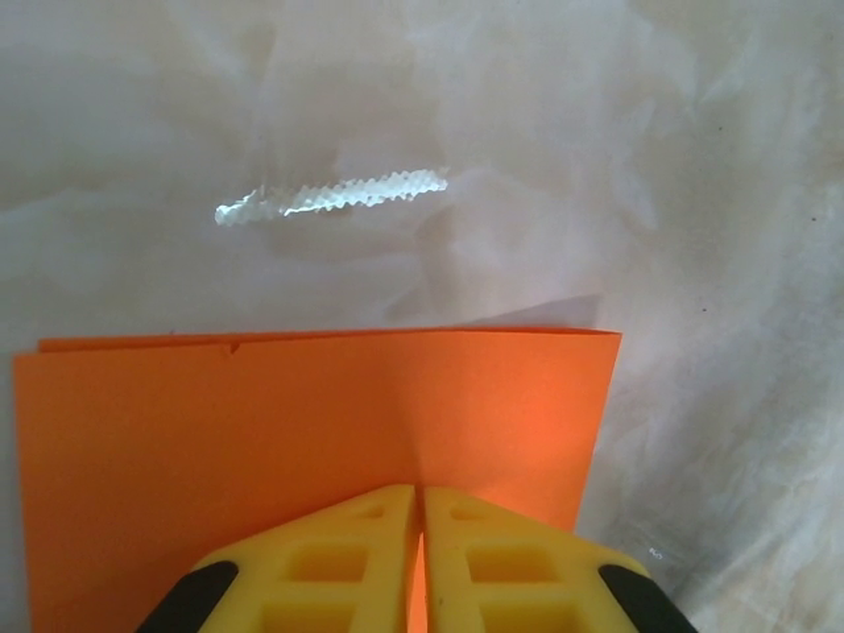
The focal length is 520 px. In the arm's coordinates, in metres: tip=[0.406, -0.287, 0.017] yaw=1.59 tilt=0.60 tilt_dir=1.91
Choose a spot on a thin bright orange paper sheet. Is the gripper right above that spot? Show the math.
Thin bright orange paper sheet: at (168, 447)
Spot straight below the gripper: (417, 509)
Offset right in the picture ≈ -0.039 m
Offset up in the picture ≈ 0.024 m
Picture right, in the arm's axes = (cos(yaw), sin(yaw)) = (cos(1.59), sin(1.59)) = (-0.019, 1.000)
Picture up, in the arm's axes = (-sin(yaw), cos(yaw)) = (-1.000, -0.019)
Move = offset right × picture right + offset up × picture up = -0.039 × (-0.019, 1.000) + 0.024 × (-1.000, -0.019) = (-0.023, -0.039) m
Target = tip + move = (0.406, -0.287) + (-0.023, -0.039) = (0.383, -0.326) m
Length of the move = √((-0.023)² + (-0.039)²) = 0.045 m
Lined up (within 0.02 m)? 0.045 ≥ 0.02, so no
